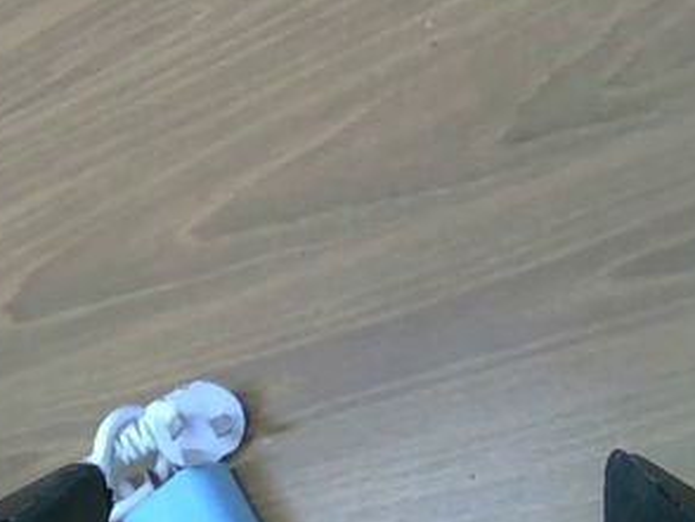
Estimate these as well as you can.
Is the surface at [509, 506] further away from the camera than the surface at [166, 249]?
no
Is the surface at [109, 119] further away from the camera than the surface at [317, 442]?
yes
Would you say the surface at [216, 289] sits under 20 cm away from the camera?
no
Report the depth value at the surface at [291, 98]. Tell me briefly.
The camera sees the surface at [291, 98] at a depth of 37.7 cm.
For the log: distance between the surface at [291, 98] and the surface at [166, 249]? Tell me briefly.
Straight-line distance, the surface at [291, 98] to the surface at [166, 249]: 8.0 cm.
